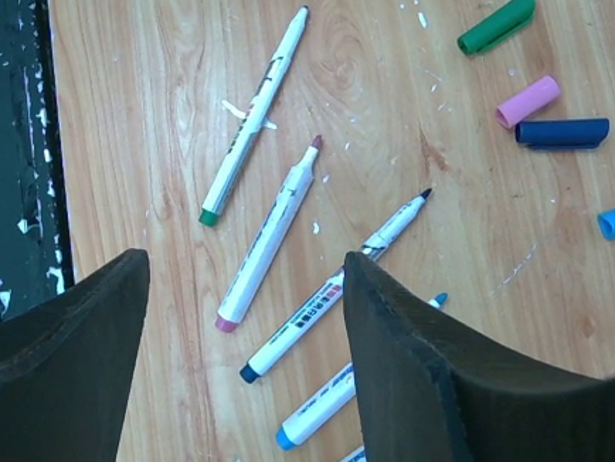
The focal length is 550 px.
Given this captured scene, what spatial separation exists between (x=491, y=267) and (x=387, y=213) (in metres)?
0.06

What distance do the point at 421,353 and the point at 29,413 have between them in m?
0.06

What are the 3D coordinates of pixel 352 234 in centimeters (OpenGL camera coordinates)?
(2.3, -0.1, -29.1)

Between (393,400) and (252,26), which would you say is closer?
(393,400)

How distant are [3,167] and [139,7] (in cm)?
12.2

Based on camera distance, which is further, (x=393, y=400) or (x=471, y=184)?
(x=471, y=184)

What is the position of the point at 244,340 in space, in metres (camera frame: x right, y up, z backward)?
(-0.033, -0.057, -0.292)

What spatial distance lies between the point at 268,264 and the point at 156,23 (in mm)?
152

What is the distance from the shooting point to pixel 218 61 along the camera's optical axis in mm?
300

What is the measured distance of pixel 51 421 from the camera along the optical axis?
84 millimetres

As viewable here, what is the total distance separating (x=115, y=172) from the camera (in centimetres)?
30.1

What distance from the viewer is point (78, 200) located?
30.2cm

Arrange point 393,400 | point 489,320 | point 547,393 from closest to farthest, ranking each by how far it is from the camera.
point 547,393, point 393,400, point 489,320

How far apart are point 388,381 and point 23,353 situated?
6.0 centimetres

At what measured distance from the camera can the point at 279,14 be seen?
0.30 m

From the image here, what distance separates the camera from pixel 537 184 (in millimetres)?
286

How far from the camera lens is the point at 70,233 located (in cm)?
30.4

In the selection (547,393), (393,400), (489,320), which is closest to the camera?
(547,393)

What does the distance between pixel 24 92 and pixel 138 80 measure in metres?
0.07

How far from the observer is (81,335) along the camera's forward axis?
96 millimetres

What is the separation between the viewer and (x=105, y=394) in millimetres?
112

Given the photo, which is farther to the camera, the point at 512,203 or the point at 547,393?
the point at 512,203

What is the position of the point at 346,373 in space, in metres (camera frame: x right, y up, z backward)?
(0.019, -0.071, -0.284)
